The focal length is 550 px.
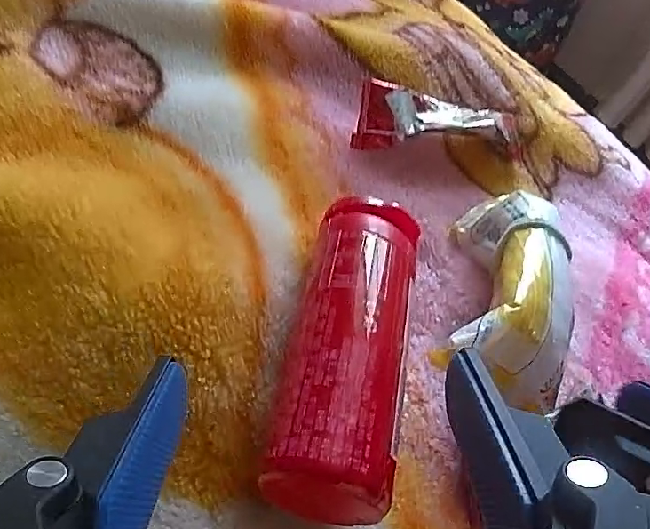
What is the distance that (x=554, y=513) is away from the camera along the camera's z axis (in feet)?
0.24

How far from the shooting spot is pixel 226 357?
144mm

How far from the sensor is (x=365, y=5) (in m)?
0.29

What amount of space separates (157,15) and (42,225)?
130 millimetres

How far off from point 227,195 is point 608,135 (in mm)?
289

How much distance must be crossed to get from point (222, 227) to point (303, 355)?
0.187ft

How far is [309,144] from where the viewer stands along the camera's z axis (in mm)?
212

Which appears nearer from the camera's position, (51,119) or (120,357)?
(120,357)

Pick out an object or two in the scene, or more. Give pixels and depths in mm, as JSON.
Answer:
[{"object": "red tube", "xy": [346, 356], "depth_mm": 129}]

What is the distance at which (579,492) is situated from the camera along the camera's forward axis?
0.231ft

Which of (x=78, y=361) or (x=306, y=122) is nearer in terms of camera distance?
(x=78, y=361)

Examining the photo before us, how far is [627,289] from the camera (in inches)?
9.99

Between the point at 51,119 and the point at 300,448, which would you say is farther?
the point at 51,119

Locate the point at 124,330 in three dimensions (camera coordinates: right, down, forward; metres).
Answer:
(-0.053, 0.018, 0.137)

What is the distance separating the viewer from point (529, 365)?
0.16 meters

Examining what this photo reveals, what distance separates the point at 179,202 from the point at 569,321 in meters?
0.14

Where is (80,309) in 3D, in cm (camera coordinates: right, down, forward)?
(-6.5, 1.3, 13.5)

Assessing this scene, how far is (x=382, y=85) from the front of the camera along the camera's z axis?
218 mm
